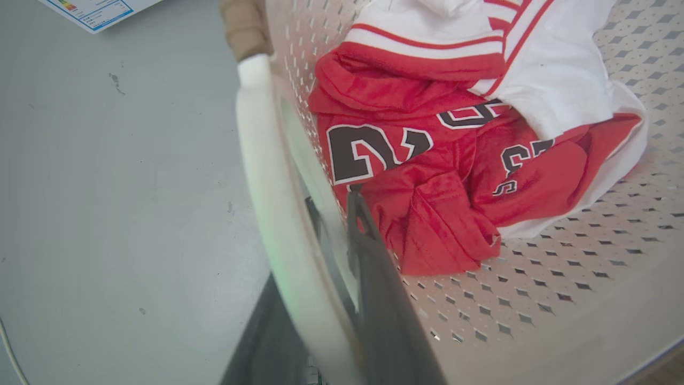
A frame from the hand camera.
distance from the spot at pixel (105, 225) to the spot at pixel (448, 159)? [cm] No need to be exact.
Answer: They're about 56 cm apart.
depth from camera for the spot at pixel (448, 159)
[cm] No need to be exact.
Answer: 21 cm or so.
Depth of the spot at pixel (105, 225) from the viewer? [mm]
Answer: That's 442 mm.
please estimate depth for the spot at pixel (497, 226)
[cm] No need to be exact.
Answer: Roughly 23 cm from the viewpoint.
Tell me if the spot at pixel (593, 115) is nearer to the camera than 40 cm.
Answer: Yes
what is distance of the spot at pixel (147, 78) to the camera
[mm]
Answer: Depth: 434 mm.
